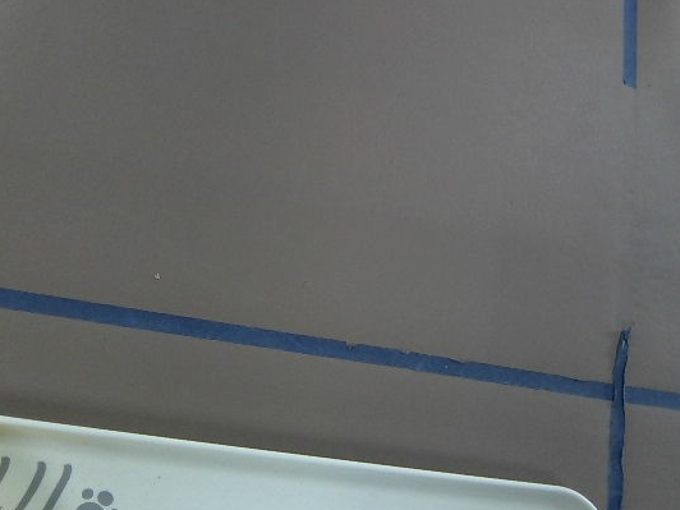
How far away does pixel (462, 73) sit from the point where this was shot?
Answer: 37.6cm.
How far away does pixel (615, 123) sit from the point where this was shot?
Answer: 38.8cm.
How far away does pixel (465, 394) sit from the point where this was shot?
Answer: 33.6cm.
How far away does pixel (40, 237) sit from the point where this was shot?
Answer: 31.6cm.
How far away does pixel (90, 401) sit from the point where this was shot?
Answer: 30.4cm.
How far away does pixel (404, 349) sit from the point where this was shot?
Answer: 33.5cm.
